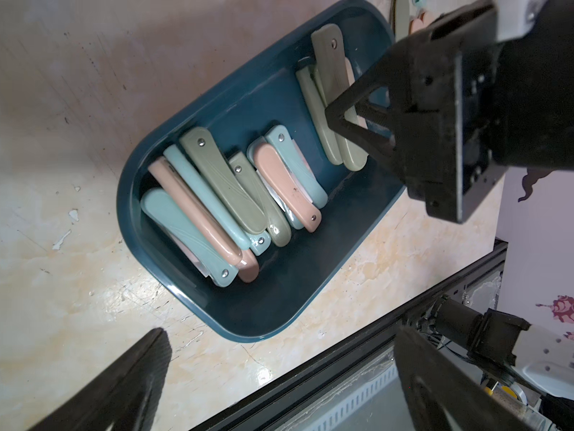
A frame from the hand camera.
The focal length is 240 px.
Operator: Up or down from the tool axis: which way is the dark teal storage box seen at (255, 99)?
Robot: Up
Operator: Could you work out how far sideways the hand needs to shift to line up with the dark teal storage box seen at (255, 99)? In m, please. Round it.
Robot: Left: 0.02m
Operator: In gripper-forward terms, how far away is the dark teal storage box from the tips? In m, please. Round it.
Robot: 0.17m
